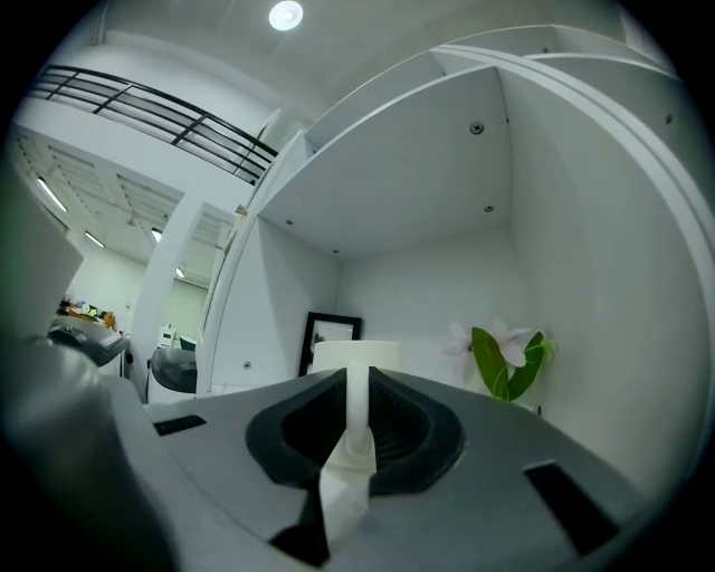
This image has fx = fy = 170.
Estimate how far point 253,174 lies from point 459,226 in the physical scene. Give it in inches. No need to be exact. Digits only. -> 102
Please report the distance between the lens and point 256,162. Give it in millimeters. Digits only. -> 1811
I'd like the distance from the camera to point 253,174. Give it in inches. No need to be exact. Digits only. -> 71
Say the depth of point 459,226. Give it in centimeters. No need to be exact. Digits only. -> 25
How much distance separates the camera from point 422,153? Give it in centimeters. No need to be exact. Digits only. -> 15
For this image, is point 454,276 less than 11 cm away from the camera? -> No
